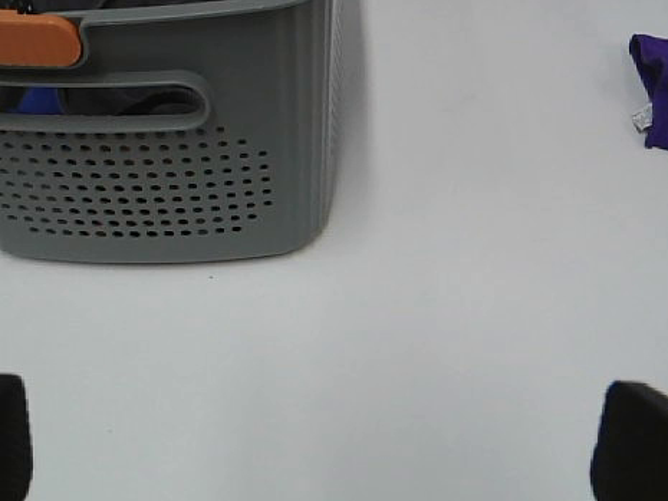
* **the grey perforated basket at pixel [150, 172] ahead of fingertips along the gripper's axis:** 25 centimeters
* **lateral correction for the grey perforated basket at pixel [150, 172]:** 8 centimeters to the left
